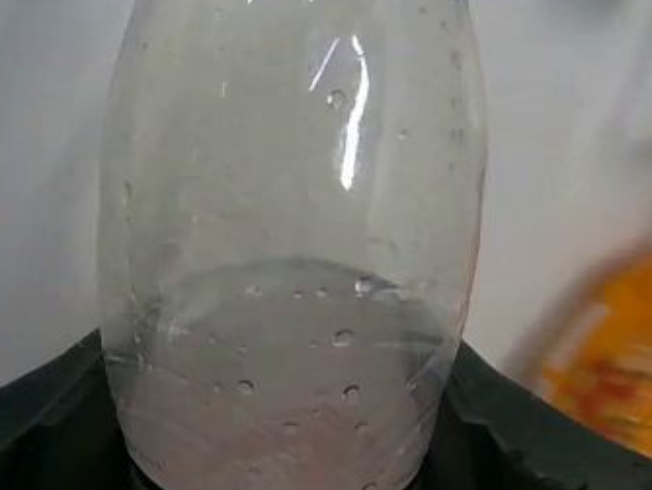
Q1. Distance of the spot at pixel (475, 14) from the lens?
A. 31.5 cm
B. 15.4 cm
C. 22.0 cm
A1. C. 22.0 cm

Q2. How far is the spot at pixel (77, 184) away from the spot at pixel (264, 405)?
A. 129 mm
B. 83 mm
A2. A. 129 mm

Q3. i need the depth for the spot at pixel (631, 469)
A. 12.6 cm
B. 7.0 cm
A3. B. 7.0 cm

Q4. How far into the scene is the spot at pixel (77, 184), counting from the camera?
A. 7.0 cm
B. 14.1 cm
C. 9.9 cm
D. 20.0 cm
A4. D. 20.0 cm

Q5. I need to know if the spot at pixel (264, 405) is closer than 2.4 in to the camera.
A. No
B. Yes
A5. A. No

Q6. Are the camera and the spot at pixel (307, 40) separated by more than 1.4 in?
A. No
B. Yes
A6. B. Yes

